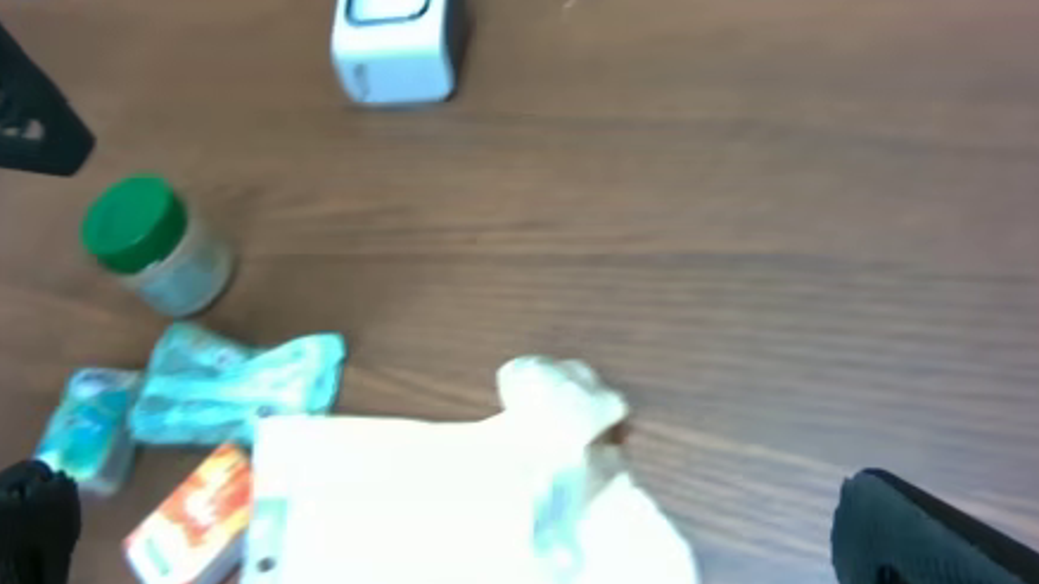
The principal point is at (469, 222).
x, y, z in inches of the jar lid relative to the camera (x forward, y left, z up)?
(19.2, 8.4, 0.2)
